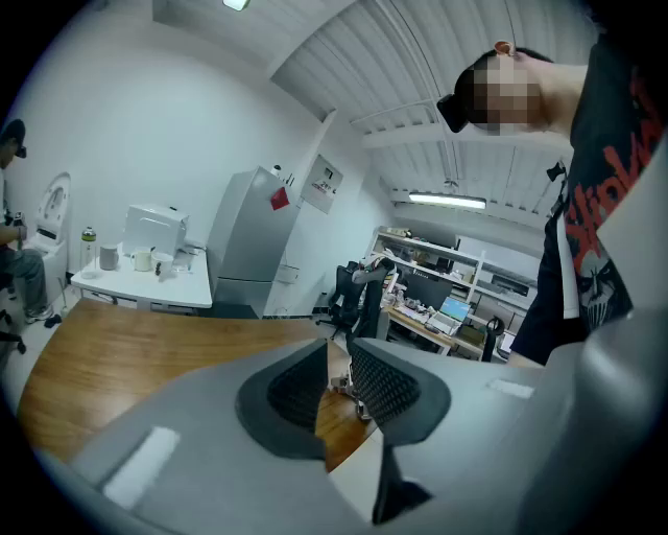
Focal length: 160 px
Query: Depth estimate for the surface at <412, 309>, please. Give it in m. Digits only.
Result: 2.054
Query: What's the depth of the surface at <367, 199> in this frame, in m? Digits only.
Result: 2.645
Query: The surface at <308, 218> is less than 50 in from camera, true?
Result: no
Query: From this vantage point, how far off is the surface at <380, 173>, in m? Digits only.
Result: 2.854
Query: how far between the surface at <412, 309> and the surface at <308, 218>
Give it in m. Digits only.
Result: 1.859
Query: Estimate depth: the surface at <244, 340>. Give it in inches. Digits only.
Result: 19.5
